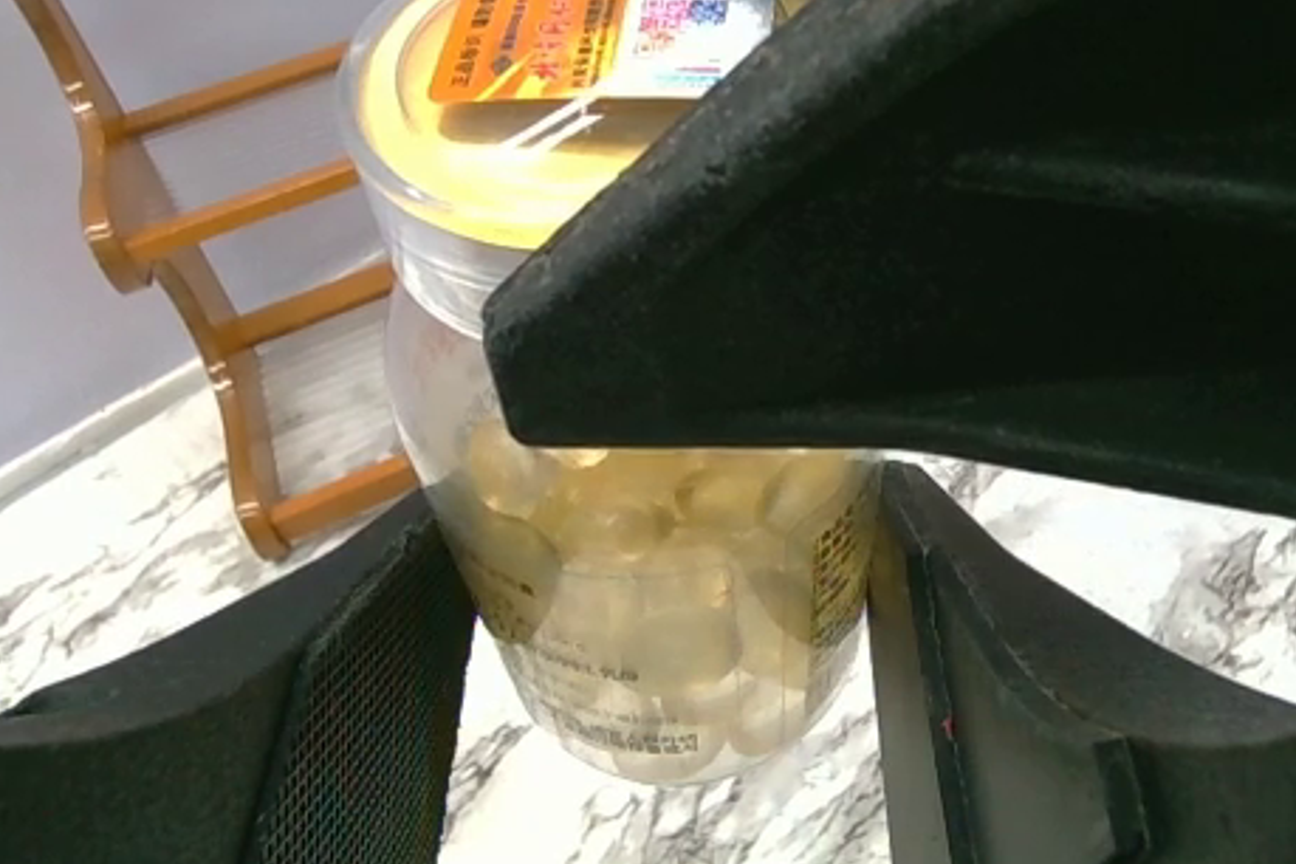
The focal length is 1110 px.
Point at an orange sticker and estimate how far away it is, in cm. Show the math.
Pixel: (535, 26)
Endpoints: (450, 34), (620, 28)
Size in the image = √((620 - 450)² + (34 - 28)²) = 170 px
Real size ≈ 1.3 cm
Distance = focal length · real size / size in the image = 1110 · 1.3 / 170 = 8.5 cm
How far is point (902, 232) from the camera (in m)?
0.06
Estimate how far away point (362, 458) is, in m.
0.57
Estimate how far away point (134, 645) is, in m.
0.50
